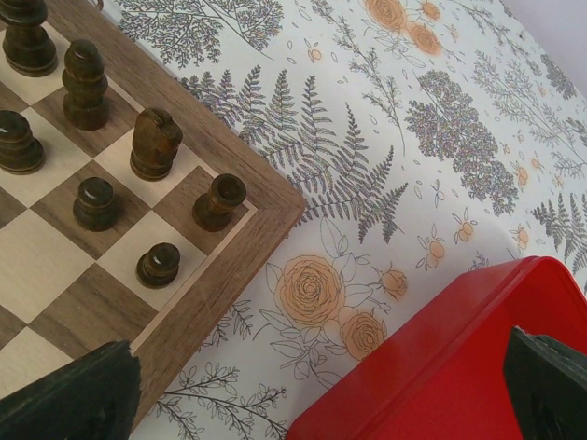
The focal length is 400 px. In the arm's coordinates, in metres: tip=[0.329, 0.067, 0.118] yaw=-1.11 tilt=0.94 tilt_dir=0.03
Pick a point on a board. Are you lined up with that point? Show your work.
Board: at (35, 295)
Going straight down, the gripper lands at: (217, 369)
Error right in the picture ≈ -0.073 m
Error up in the picture ≈ 0.023 m
Picture right, in the arm's axes = (cos(yaw), sin(yaw)) = (cos(-1.11), sin(-1.11)) = (0.445, -0.896)
Picture up, in the arm's axes = (-sin(yaw), cos(yaw)) = (0.896, 0.445)
Move = error right × picture right + error up × picture up = -0.073 × (0.445, -0.896) + 0.023 × (0.896, 0.445) = (-0.012, 0.076) m
Goal = tip + move = (0.329, 0.067) + (-0.012, 0.076) = (0.317, 0.143) m
Length of the move = √((-0.012)² + 0.076²) = 0.077 m
Lined up (within 0.02 m)? 0.077 ≥ 0.02, so no
